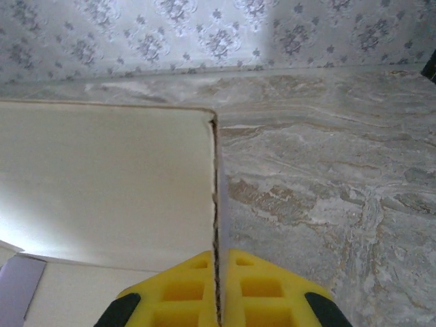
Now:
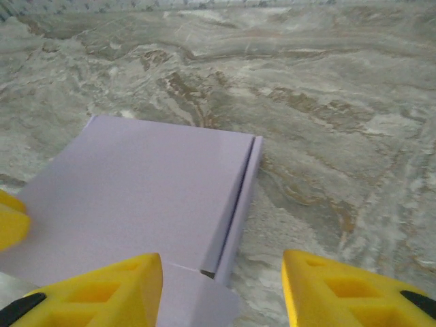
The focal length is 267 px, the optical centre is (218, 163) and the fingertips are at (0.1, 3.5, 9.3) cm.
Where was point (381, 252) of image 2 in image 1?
out of view
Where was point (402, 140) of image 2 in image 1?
[347, 229]
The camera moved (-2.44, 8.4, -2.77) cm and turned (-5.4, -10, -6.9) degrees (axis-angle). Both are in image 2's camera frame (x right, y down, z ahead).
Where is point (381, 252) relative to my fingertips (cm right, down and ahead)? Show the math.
In image 1: out of view, so can't triangulate
Depth ≈ 22.3 cm
Right of the camera = (x - centre x) · depth / focal length = (381 - 218) · 22.3 / 267 = 13.6 cm
Down from the camera = (y - centre y) · depth / focal length = (252 - 163) · 22.3 / 267 = 7.4 cm
Offset = (right, down, depth) - fingertips = (13.6, 7.4, 22.3) - (0.1, 3.5, 9.3) = (13.5, 3.9, 13.0) cm
Between the fingers? no
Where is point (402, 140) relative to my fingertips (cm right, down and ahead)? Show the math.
In image 1: (347, 229)
Lens distortion: small
Without the rotation = (347, 229) rotated by (5.4, 10, 6.9) degrees = (398, 227)
Shift in y = 227 - 140 = 87 px
Pixels from centre = 227 - 163 = 64 px
Depth = (focal length · move down - pixels from centre · move ahead) / shift = (267 · 8.4 - 64 · (-2.77)) / 87 = (2242.8 - (-177.28)) / 87 = 2420.08 / 87 = 27.8 cm
Right of the camera ≈ 19.4 cm
Down from the camera ≈ -2.4 cm
Offset = (right, down, depth) - fingertips = (19.4, -2.4, 27.8) - (0.1, 3.5, 9.3) = (19.3, -5.9, 18.5) cm
Between the fingers? no
